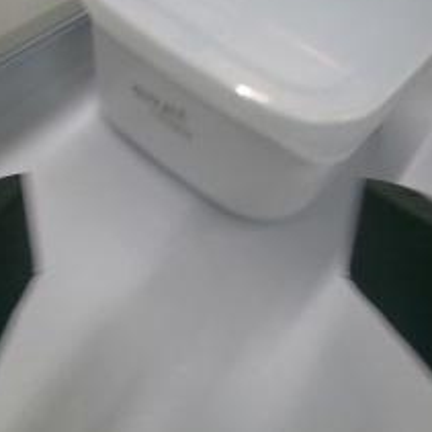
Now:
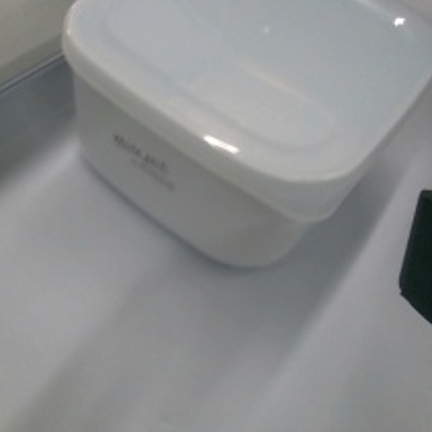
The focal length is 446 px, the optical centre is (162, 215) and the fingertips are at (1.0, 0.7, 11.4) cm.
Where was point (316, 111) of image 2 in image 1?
[337, 57]
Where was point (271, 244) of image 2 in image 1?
[290, 193]
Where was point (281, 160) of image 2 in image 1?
[301, 103]
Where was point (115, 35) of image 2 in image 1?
out of view
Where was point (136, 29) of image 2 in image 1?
out of view
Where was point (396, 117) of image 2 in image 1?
[419, 63]
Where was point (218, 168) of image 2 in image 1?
[237, 113]
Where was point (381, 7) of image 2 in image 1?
out of view
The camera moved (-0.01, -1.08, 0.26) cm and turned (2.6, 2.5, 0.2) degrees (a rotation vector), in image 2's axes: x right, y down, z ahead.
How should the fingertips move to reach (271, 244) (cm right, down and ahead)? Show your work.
In image 1: (290, 193)
Lens distortion: small
Without the rotation = (290, 193) rotated by (-2.6, -2.5, -0.2) degrees = (269, 213)
Parallax in y = 213 - 244 = -31 px
Pixels from centre = 213 - 215 = -2 px
Depth = (focal length × move down - pixels from centre × move ahead) / parallax = (446 × (-1.08) - (-2) × 0.26) / (-31) = (-481.68 - (-0.52)) / (-31) = -481.16 / (-31) = 15.5 cm
Right of the camera = (x - centre x) × depth / focal length = (271 - 162) × 15.5 / 446 = 3.8 cm
Down from the camera = (y - centre y) × depth / focal length = (244 - 215) × 15.5 / 446 = 1.0 cm
Offset = (right, down, depth) - fingertips = (3.8, 1.0, 15.5) - (1.0, 0.7, 11.4) = (2.8, 0.3, 4.1) cm
Would closing now pinch that exact spot? no
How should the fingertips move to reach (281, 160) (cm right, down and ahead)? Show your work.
In image 1: (301, 103)
Lens distortion: small
Without the rotation = (301, 103) rotated by (-2.6, -2.5, -0.2) degrees = (278, 125)
Parallax in y = 125 - 160 = -35 px
Pixels from centre = 125 - 215 = -90 px
Depth = (focal length × move down - pixels from centre × move ahead) / parallax = (446 × (-1.08) - (-90) × 0.26) / (-35) = (-481.68 - (-23.4)) / (-35) = -458.28 / (-35) = 13.1 cm
Right of the camera = (x - centre x) × depth / focal length = (281 - 162) × 13.1 / 446 = 3.5 cm
Down from the camera = (y - centre y) × depth / focal length = (160 - 215) × 13.1 / 446 = -1.6 cm
Offset = (right, down, depth) - fingertips = (3.5, -1.6, 13.1) - (1.0, 0.7, 11.4) = (2.5, -2.3, 1.7) cm
Would closing now pinch that exact spot? no
